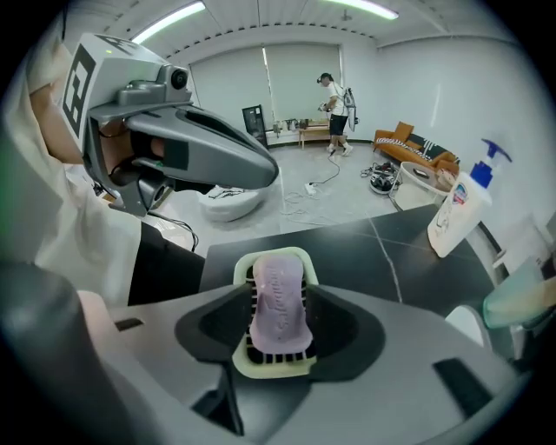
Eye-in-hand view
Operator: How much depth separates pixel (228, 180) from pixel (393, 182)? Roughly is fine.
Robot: 108 cm
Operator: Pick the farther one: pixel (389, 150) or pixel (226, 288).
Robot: Pixel (389, 150)
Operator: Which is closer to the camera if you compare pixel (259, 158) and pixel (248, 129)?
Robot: Pixel (259, 158)
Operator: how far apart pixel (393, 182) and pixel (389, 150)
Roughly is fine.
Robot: 130 cm
